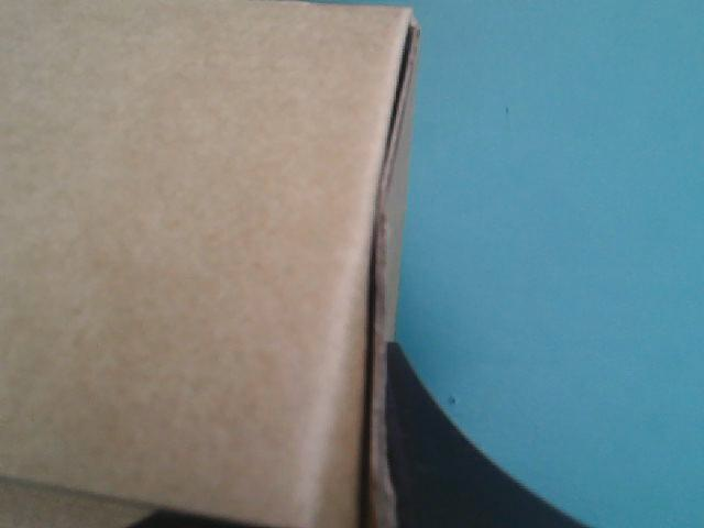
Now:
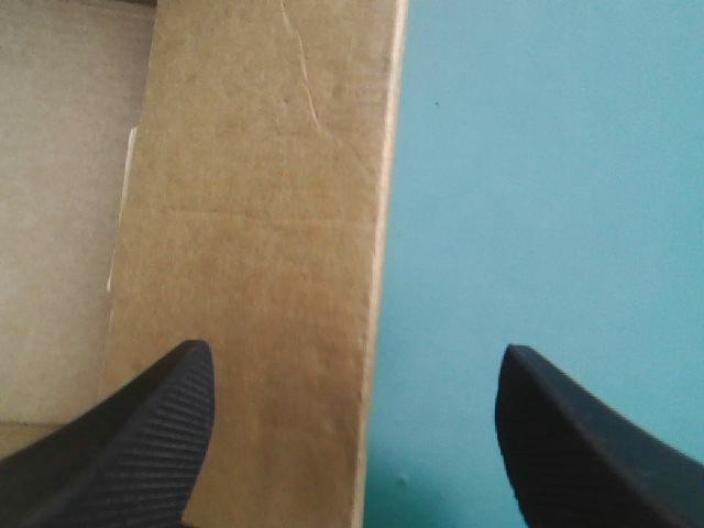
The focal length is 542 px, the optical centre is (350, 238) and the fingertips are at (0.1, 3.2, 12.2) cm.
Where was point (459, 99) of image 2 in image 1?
[526, 106]
